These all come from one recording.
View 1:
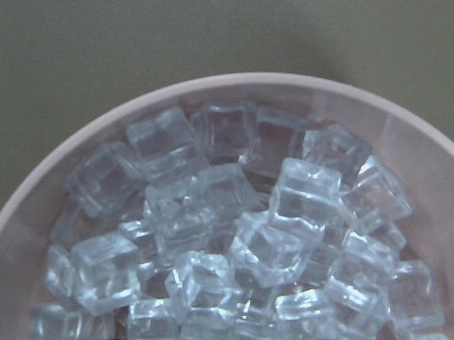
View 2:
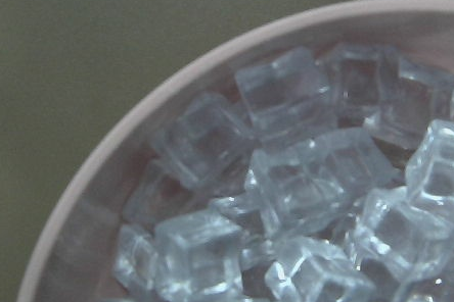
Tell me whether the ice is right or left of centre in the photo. Right
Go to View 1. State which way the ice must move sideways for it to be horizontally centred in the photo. Right
